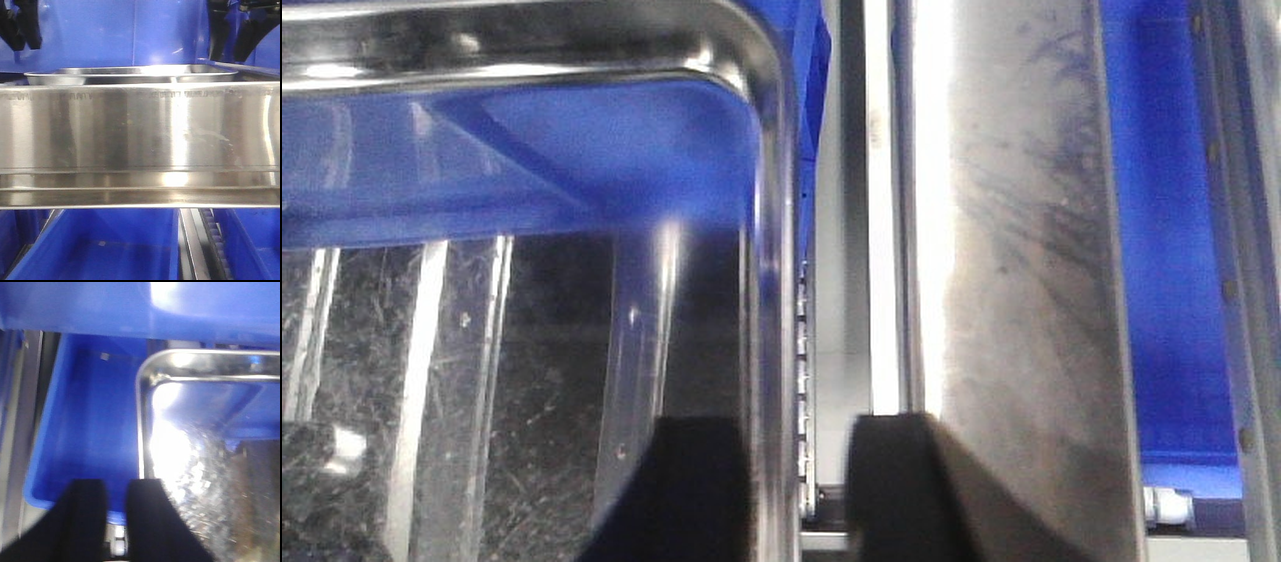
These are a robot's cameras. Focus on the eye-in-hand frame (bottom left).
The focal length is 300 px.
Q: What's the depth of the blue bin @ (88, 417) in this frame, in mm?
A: 745 millimetres from the camera.
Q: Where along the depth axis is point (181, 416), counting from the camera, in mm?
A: I'd say 253 millimetres.
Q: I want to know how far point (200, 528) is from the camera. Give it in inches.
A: Depth: 9.0 inches.
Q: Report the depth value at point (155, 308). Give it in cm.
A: That's 21.9 centimetres.
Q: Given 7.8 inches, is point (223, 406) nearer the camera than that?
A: no
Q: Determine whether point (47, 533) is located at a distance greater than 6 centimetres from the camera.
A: yes
